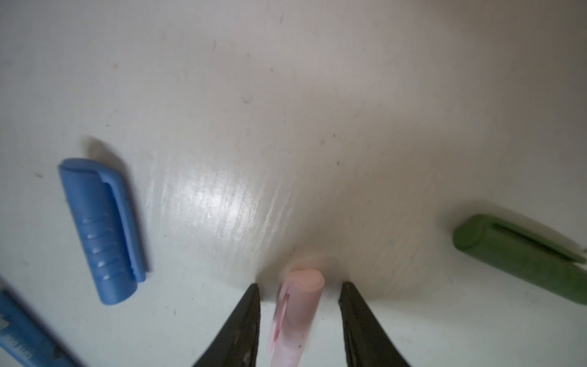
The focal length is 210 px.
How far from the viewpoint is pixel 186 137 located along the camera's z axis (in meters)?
0.07

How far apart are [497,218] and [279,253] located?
0.09 meters

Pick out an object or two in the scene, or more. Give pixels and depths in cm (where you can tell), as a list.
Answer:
- dark green plastic cap (514, 254): 7.6 cm
- short pink plastic cap (298, 305)
- ribbed blue plastic cap (101, 231): 7.8 cm

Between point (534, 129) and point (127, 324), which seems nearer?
point (534, 129)

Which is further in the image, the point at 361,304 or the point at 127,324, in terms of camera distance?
the point at 127,324

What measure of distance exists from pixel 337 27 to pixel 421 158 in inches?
2.01

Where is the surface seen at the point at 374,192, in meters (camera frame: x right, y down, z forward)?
(0.029, 0.005, 0.080)

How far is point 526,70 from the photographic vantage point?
0.07m

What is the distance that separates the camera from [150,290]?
97 mm

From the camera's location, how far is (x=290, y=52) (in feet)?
0.22

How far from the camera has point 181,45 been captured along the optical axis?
2.58 inches

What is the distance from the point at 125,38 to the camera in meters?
0.07

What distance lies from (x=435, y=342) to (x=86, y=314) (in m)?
0.18

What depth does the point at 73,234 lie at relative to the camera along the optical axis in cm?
8.9

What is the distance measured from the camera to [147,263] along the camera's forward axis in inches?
3.64

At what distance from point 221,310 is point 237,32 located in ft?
0.36

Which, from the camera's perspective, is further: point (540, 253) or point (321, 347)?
point (321, 347)

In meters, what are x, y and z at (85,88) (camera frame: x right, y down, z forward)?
(-0.074, -0.029, 0.070)
